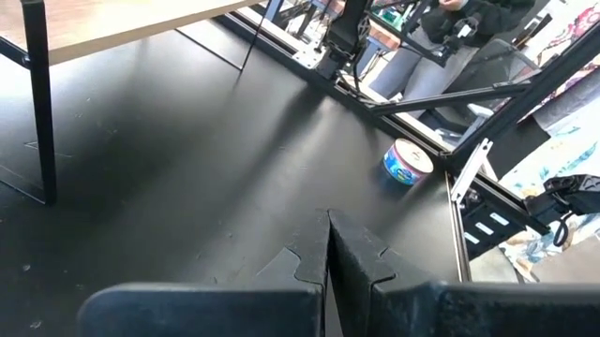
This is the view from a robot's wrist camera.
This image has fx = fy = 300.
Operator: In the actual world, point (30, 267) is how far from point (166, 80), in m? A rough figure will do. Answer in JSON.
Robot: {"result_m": 0.30}
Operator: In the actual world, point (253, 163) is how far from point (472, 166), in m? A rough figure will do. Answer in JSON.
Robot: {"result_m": 0.48}
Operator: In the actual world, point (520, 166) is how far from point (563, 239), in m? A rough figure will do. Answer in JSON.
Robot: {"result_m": 2.51}
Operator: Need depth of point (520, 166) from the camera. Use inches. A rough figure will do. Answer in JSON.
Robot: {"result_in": 108}
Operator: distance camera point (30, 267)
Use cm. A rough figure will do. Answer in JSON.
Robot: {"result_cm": 22}
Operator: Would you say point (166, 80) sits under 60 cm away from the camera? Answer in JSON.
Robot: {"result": true}
